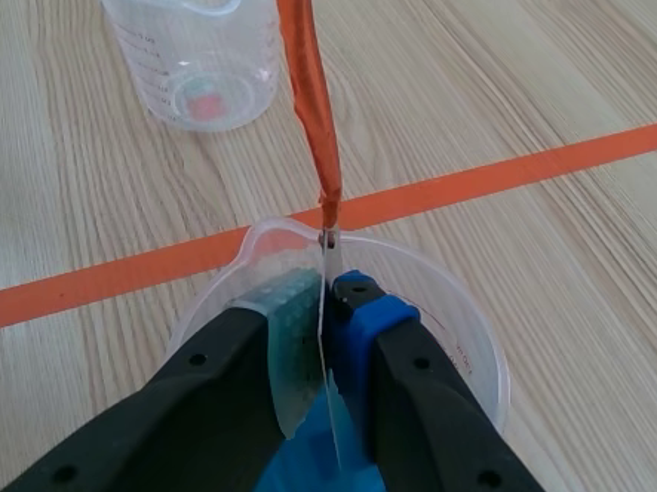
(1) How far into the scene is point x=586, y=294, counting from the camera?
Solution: The distance between the lens and point x=586, y=294 is 27.4 centimetres.
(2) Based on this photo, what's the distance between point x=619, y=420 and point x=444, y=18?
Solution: Taking depth into account, point x=619, y=420 and point x=444, y=18 are 29.5 centimetres apart.
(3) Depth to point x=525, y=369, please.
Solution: Point x=525, y=369 is at a depth of 25.0 centimetres.
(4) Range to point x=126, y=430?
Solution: Point x=126, y=430 appears at a camera distance of 7.3 centimetres.
